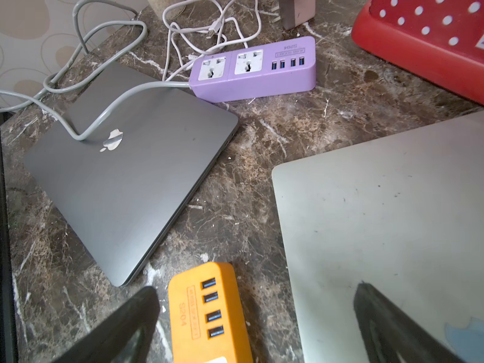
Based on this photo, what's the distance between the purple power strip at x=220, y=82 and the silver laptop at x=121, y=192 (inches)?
About 6.8 in apart.
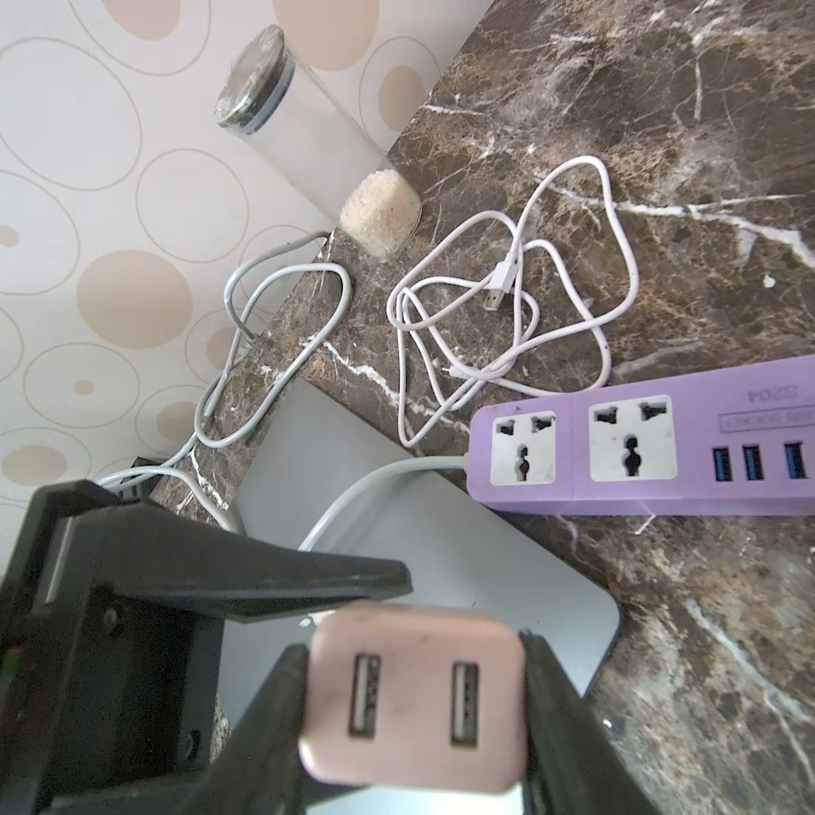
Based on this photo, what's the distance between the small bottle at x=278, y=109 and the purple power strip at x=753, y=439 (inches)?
About 12.2 in apart.
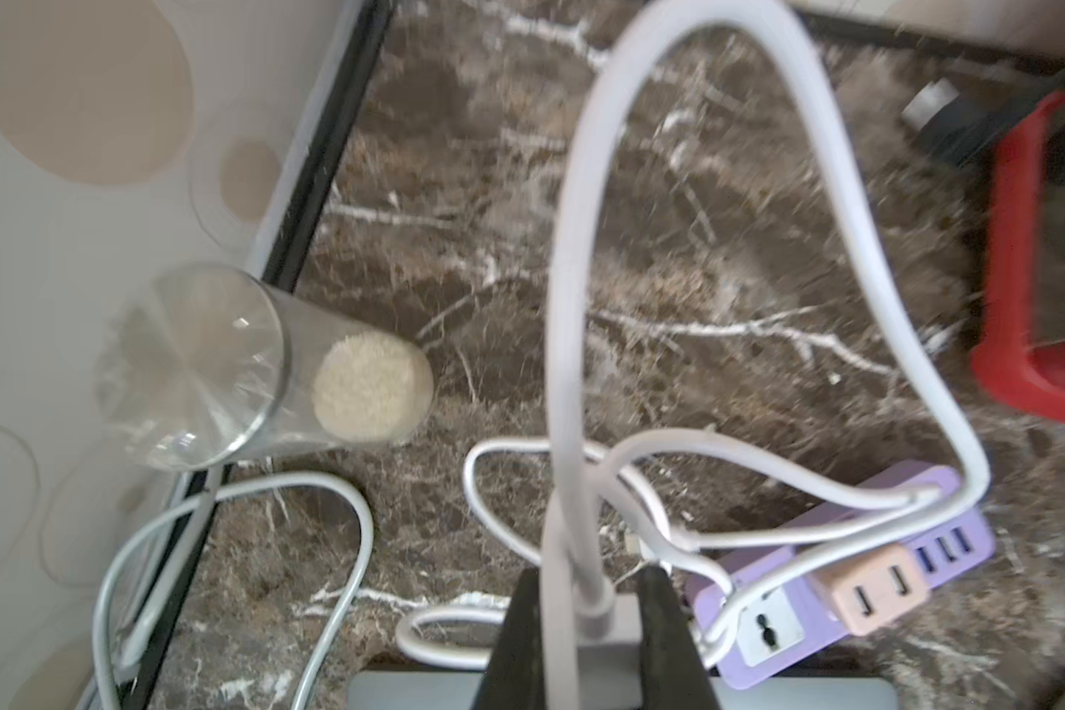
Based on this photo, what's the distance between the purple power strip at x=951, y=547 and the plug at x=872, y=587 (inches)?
About 2.6 in apart.
